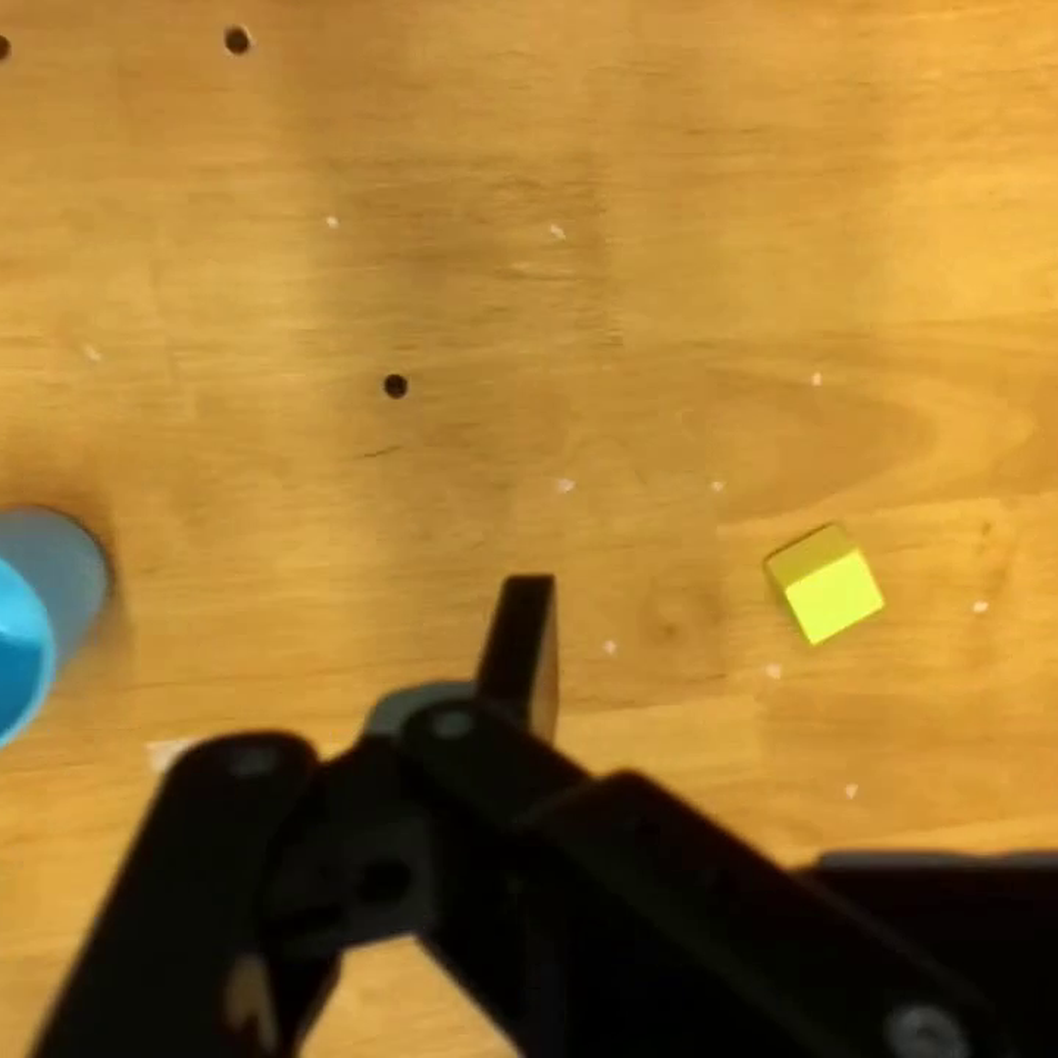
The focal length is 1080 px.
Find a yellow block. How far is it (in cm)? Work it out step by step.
Location: (817, 567)
Edge pixels: (801, 539), (849, 625)
Span in pixels = √((849 - 801)² + (625 - 539)²) = 98 px
Real span ≈ 4.1 cm
Depth = focal length × real span / span in pixels = 1080 × 4.1 / 98 = 45.2 cm
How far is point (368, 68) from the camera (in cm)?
40.1
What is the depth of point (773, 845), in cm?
48.8
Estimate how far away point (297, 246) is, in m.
0.410
